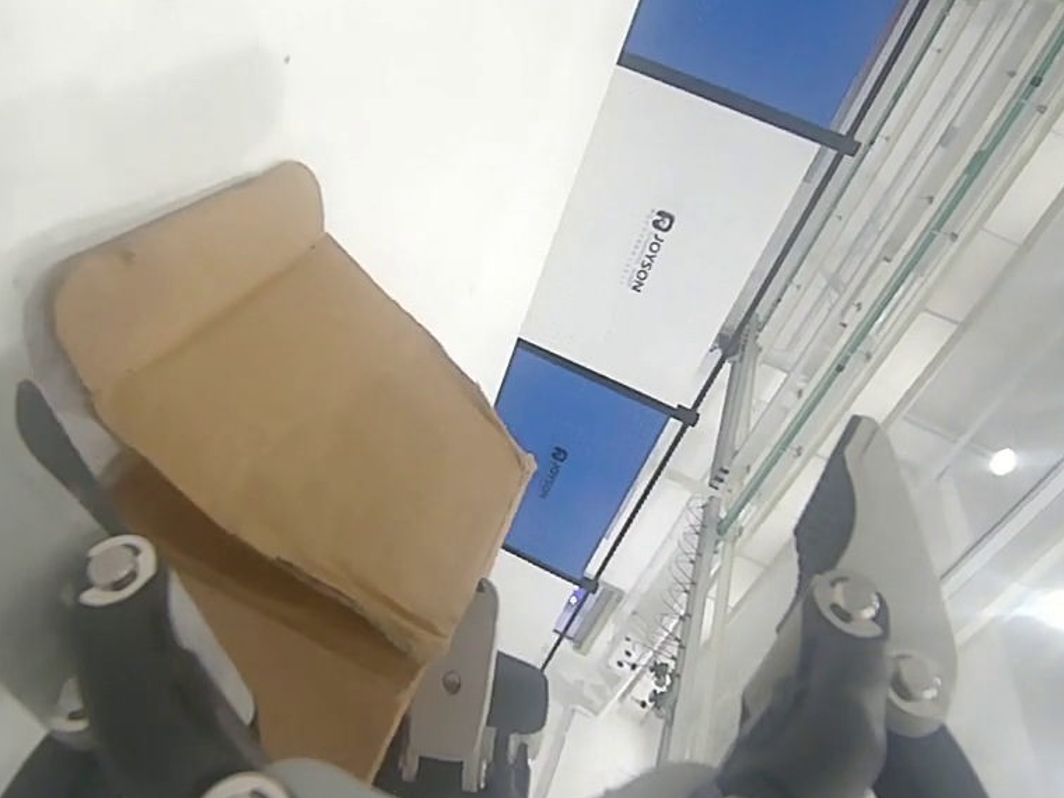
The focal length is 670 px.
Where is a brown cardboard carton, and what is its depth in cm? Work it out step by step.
Location: (332, 483)
Edge pixels: (160, 220), (432, 657)
Size in the image = sqrt((432 - 160)^2 + (657 - 220)^2) = 515 px
True size: about 9.9 cm
Distance = focal length * true size / size in the image = 670 * 9.9 / 515 = 12.9 cm
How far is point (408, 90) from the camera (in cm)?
19.3
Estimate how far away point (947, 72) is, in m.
4.611
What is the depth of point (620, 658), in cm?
682.7
